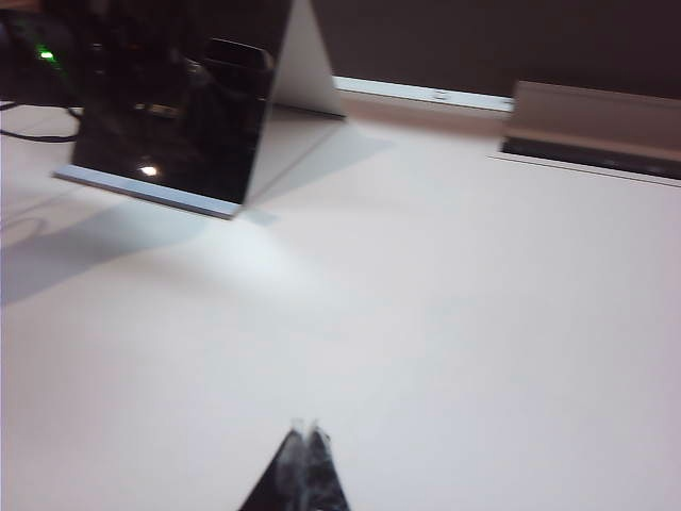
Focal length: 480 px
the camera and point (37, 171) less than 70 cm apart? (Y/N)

Y.

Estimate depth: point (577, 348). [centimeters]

The camera is 28.6 cm from point (577, 348).

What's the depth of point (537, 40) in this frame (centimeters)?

Close to 57.9 cm.

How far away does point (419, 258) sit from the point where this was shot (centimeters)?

36.0 cm.

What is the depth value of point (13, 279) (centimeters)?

Around 34.5 cm.

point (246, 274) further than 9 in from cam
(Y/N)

Y.

